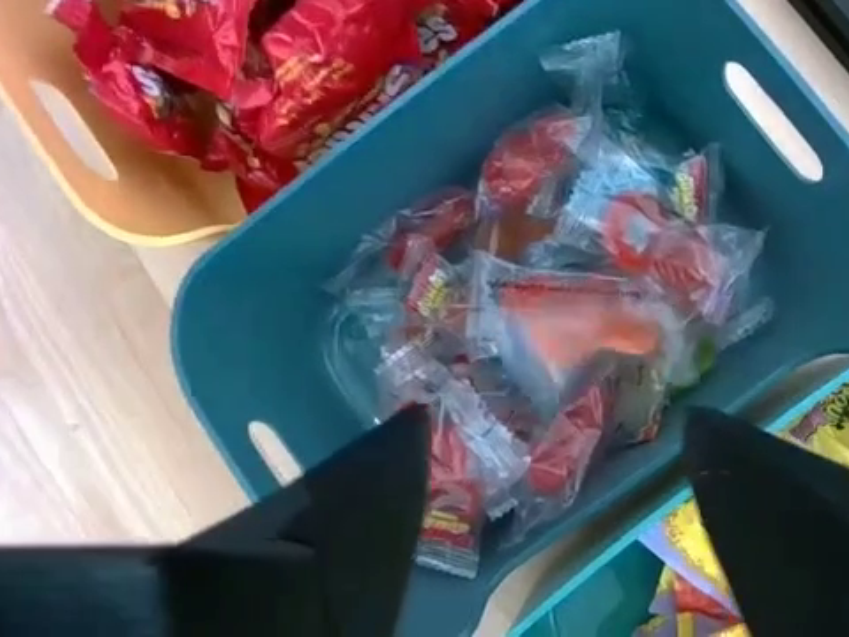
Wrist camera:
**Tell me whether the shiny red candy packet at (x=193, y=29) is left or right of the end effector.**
left

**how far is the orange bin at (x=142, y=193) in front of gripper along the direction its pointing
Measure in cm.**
12.0 cm or so.

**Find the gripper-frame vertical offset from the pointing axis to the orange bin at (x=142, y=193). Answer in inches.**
Shift 1.0 in up.

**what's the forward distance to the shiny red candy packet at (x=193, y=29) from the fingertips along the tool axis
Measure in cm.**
11.8 cm ahead.

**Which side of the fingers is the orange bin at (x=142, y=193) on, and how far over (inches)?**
It comes to 5.7 in to the left.

